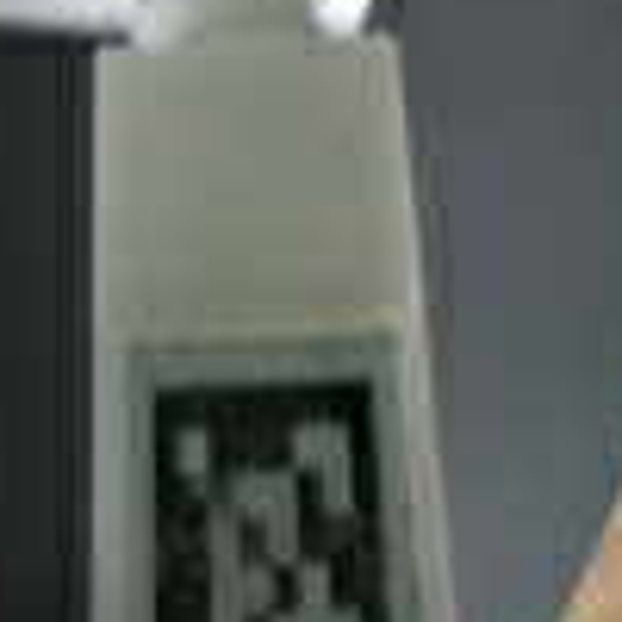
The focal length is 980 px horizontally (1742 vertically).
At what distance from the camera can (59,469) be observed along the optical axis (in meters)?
0.329

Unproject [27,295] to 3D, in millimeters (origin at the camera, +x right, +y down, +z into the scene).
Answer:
(-85, -3, 289)

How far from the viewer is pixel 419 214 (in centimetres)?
30.1

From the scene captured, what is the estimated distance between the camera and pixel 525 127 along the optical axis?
0.959ft

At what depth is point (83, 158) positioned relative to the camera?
0.883ft

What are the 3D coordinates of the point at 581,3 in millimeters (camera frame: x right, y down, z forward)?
(72, -47, 275)

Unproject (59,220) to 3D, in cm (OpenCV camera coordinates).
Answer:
(-7.3, -1.5, 27.8)

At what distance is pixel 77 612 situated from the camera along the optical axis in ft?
1.211

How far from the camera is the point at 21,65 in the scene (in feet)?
0.826

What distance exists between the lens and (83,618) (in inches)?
14.60

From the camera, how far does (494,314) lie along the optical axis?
0.328 meters

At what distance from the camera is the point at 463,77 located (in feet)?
0.916
